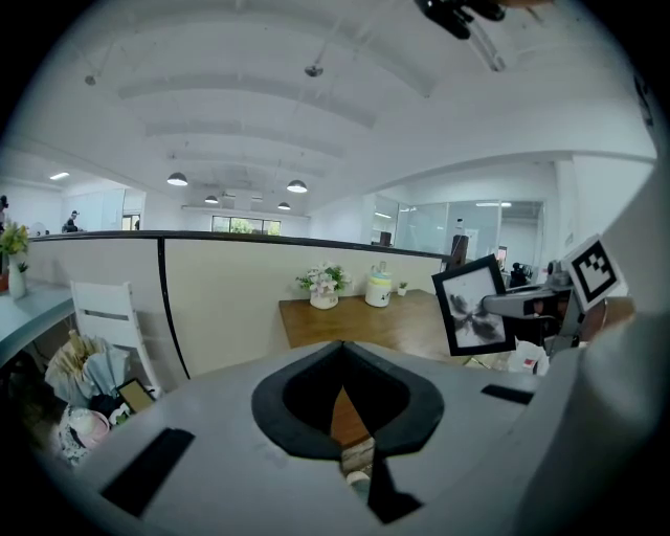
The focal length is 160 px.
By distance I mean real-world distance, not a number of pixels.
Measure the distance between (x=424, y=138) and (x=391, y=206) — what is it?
227.2 centimetres

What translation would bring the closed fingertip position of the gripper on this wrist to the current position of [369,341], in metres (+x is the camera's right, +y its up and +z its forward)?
(0.087, -0.184, 0.344)

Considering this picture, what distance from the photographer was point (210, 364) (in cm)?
56.3

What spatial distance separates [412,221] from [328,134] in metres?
3.24

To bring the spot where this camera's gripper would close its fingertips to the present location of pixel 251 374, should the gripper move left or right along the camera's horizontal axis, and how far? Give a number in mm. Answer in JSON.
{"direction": "left", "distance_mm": 48}

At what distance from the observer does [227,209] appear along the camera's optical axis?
476.3cm

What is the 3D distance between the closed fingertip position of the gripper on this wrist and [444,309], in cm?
23.0

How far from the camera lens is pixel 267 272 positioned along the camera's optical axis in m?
0.64

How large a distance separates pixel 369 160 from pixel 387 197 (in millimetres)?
1186

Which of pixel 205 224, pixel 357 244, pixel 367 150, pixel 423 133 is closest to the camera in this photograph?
pixel 357 244

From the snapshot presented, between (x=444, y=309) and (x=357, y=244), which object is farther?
(x=357, y=244)

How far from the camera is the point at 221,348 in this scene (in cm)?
58.2

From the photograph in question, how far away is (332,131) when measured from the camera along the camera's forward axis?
2.95 metres

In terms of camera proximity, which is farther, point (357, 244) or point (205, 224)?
point (205, 224)

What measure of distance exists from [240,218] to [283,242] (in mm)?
5615

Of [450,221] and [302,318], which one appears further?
[450,221]

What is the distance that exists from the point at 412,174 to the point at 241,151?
4308 millimetres

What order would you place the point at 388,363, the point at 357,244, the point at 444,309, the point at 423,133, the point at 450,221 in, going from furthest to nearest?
the point at 450,221
the point at 423,133
the point at 357,244
the point at 444,309
the point at 388,363

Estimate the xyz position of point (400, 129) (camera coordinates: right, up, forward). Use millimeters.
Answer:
(1146, 2508, 2252)

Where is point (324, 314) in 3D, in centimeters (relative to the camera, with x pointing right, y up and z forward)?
(-5.6, -19.6, 60.7)

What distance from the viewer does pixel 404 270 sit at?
101.6 centimetres

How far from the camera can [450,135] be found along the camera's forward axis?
152.6cm

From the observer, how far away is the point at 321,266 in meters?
0.67

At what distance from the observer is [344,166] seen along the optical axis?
3.90 m

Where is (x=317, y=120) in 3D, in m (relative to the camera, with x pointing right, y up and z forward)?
(-0.439, 3.115, 2.675)

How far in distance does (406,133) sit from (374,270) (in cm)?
290.0

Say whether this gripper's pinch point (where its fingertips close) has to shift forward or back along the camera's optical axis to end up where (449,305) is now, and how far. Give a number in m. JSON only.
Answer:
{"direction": "forward", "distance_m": 0.129}
